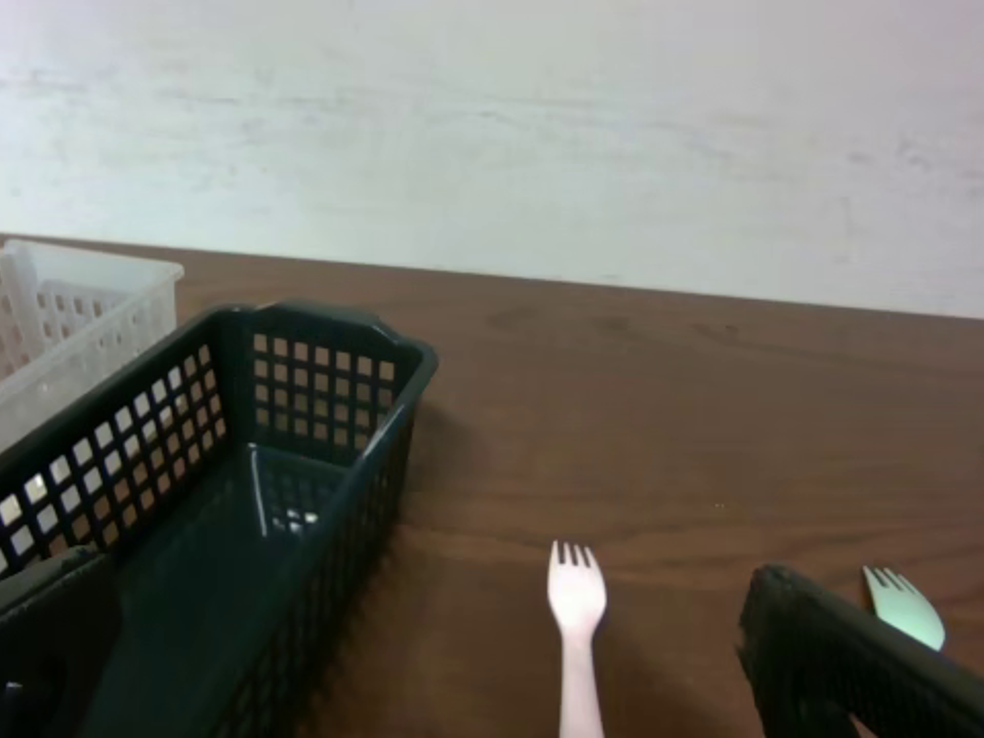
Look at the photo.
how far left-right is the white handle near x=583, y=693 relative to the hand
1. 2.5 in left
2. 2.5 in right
2
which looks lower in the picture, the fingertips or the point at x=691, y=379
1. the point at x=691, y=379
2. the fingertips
2
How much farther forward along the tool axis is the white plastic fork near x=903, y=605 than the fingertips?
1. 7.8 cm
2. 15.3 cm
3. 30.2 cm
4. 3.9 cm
2
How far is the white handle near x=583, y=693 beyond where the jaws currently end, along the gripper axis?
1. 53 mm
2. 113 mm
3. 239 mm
2
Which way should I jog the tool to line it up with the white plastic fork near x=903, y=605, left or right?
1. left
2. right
2
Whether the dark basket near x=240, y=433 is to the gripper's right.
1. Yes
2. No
2
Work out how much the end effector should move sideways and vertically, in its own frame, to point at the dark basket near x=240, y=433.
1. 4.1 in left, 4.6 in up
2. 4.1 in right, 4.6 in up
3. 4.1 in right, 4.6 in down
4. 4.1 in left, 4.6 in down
4
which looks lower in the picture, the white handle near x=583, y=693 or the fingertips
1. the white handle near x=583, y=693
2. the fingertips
1
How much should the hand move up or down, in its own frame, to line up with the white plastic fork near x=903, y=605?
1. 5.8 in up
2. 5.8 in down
2
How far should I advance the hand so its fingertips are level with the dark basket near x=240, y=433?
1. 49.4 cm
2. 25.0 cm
2
